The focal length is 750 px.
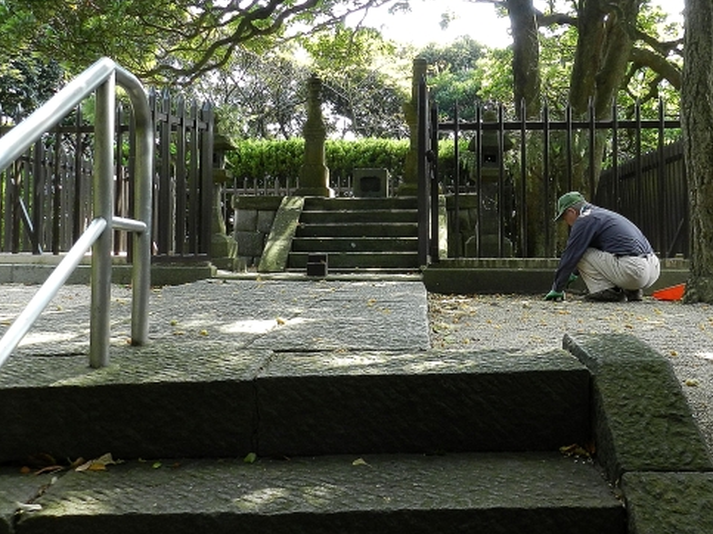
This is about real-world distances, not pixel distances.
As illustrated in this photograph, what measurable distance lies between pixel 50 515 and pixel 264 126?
28.3m

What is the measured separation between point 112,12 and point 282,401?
943 centimetres

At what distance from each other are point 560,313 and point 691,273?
1.54m

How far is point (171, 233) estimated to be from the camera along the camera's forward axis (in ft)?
23.1

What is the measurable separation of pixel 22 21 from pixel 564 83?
11.8m

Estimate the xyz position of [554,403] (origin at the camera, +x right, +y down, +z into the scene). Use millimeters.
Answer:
(555, 382, 2090)

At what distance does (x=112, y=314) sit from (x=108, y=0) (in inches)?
293

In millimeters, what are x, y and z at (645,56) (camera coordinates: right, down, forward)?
(4954, -3600, 12555)

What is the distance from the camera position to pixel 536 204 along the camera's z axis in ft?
37.9

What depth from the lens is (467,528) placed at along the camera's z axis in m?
1.71

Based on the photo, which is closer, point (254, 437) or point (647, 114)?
point (254, 437)

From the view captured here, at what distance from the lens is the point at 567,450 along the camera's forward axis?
81.3 inches

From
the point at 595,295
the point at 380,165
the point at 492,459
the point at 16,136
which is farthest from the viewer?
the point at 380,165

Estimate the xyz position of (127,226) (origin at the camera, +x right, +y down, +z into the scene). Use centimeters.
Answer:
(-76, -13, 247)

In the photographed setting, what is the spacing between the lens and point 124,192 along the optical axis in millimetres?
9526

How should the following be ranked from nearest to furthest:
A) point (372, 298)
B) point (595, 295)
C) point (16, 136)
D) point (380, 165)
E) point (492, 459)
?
point (16, 136), point (492, 459), point (372, 298), point (595, 295), point (380, 165)

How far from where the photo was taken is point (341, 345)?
2707 millimetres

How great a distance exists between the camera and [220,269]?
364 inches

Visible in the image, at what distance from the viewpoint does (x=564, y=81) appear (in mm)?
17163

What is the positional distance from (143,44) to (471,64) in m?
28.4

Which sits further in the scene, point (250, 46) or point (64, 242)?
point (250, 46)

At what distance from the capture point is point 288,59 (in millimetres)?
26715

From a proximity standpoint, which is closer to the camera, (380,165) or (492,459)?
(492,459)
